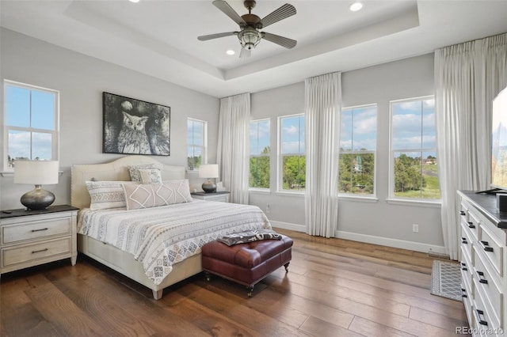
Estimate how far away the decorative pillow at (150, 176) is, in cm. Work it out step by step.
Edges: (140, 176), (161, 175)
Actual span ~ 33.3 cm
Apparent span = sqrt((161 - 140)**2 + (176 - 175)**2) = 21 px
Focal length ~ 250 px
Depth = focal length * actual span / apparent span = 250 * 33.3 / 21 = 396.4 cm
